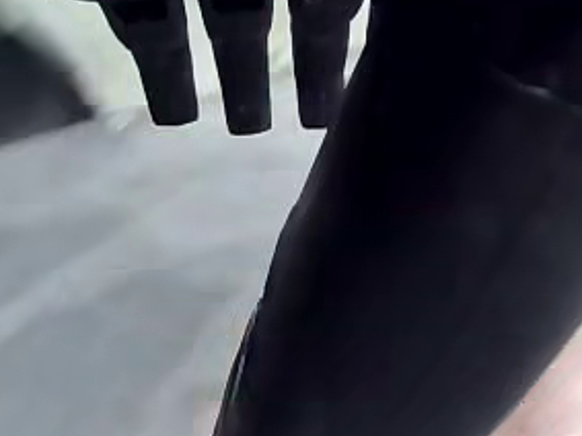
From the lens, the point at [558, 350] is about 6 centimeters away.
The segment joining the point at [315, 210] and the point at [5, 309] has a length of 27 centimeters.
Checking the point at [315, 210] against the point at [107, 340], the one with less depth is the point at [315, 210].
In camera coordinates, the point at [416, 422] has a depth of 7 centimeters.
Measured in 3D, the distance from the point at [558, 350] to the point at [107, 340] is 24 centimeters.
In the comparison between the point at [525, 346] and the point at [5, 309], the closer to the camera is the point at [525, 346].
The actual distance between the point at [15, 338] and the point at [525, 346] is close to 27 centimeters.
